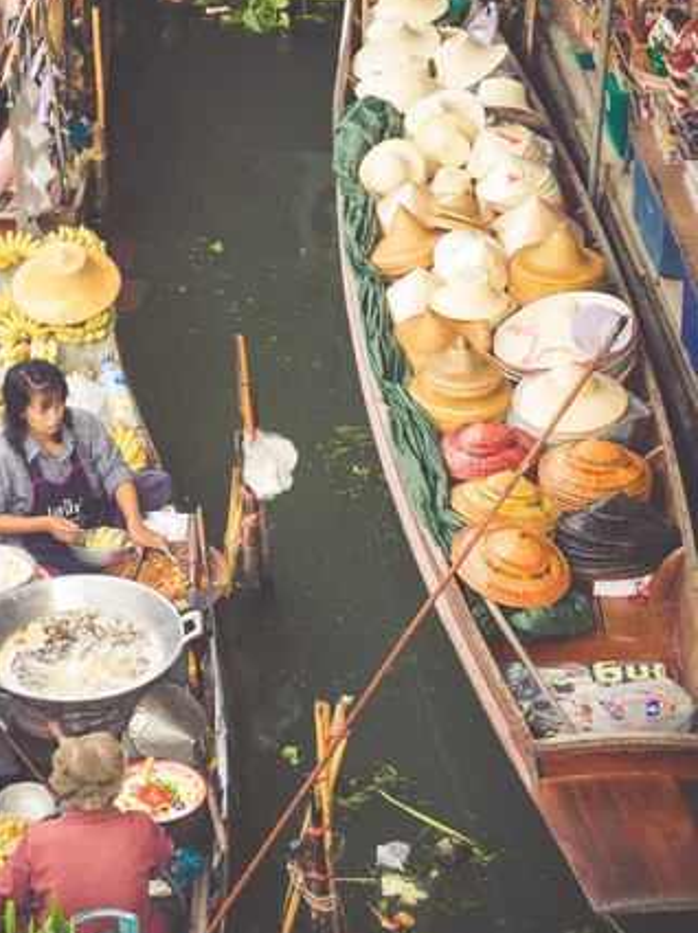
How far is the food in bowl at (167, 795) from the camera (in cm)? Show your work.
Opposite edges: (125, 775), (206, 801)
Actual size ≈ 27.0 cm
Size in pixels = √((206 − 125)² + (801 − 775)²) = 85 px
Focal length ≈ 1610 px
Depth = focal length × actual size ÷ size in pixels = 1610 × 27.0 ÷ 85 = 511.4 cm
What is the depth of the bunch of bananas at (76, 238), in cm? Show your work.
Opposite edges: (44, 235), (106, 247)
Actual size ≈ 30.1 cm
Size in pixels = √((106 − 44)² + (247 − 235)²) = 63 px
Depth = focal length × actual size ÷ size in pixels = 1610 × 30.1 ÷ 63 = 769.2 cm
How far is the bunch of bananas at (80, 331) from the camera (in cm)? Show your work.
Opposite edges: (55, 340), (111, 320)
Actual size ≈ 26.5 cm
Size in pixels = √((111 − 55)² + (340 − 320)²) = 59 px
Depth = focal length × actual size ÷ size in pixels = 1610 × 26.5 ÷ 59 = 723.1 cm
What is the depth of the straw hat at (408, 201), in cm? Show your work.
Opposite edges: (376, 212), (430, 199)
Actual size ≈ 27.6 cm
Size in pixels = √((430 − 376)² + (212 − 199)²) = 56 px
Depth = focal length × actual size ÷ size in pixels = 1610 × 27.6 ÷ 56 = 793.5 cm
